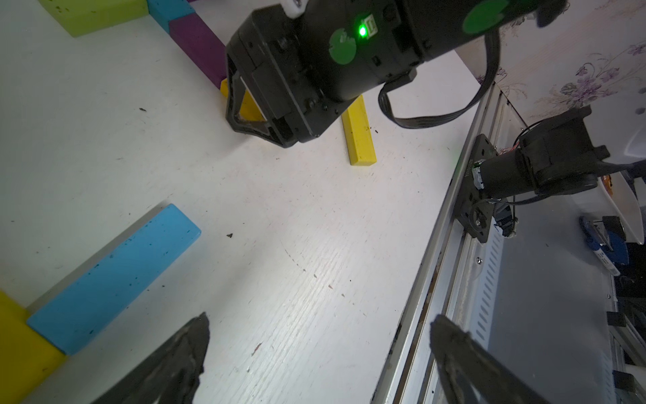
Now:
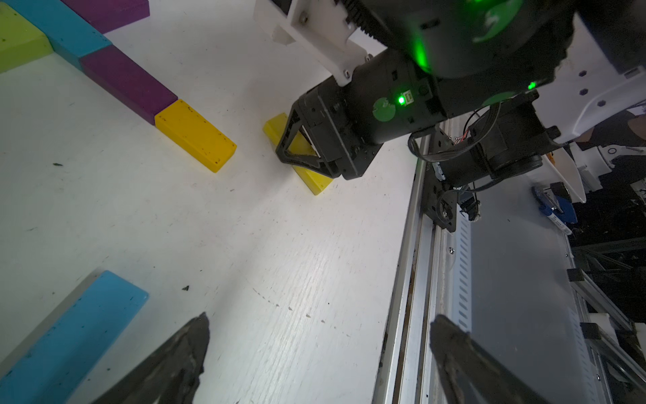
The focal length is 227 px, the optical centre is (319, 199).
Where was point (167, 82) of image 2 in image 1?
hidden
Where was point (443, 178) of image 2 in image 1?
[482, 187]
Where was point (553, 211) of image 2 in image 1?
[601, 247]
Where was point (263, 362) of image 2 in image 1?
[286, 316]
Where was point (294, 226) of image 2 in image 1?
[328, 203]
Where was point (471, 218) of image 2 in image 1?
[506, 234]
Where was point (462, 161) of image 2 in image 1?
[505, 172]
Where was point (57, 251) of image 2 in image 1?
[135, 181]
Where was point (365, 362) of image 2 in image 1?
[377, 343]
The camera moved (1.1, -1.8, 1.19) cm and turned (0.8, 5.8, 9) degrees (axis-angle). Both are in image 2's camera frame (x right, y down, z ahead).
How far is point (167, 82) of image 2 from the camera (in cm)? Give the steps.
In image 1: hidden, so can't triangulate
Depth by eye ≈ 21.1 cm
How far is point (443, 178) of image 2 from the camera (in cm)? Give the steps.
In image 1: (482, 187)
Lens distortion: small
Without the rotation = (482, 187) rotated by (-0.8, -5.8, -9) degrees = (446, 169)
Parallax in y = 169 - 178 = -9 px, too small to triangulate
Depth by eye ≈ 37.6 cm
